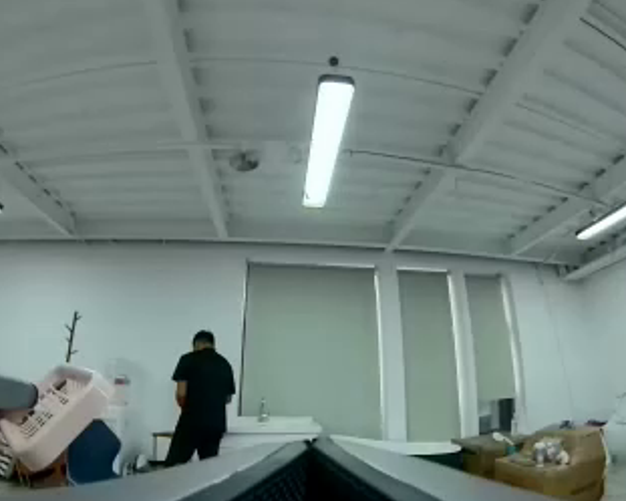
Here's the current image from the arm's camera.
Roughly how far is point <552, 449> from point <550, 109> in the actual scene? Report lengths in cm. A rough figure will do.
248cm or so.
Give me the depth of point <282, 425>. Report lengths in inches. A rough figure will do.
97in.
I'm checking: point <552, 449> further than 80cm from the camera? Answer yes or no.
Yes
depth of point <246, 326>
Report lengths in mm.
Somewhere near 3156mm.
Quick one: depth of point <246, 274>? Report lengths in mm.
That's 3331mm.
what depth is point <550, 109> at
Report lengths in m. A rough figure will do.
1.79m, roughly.
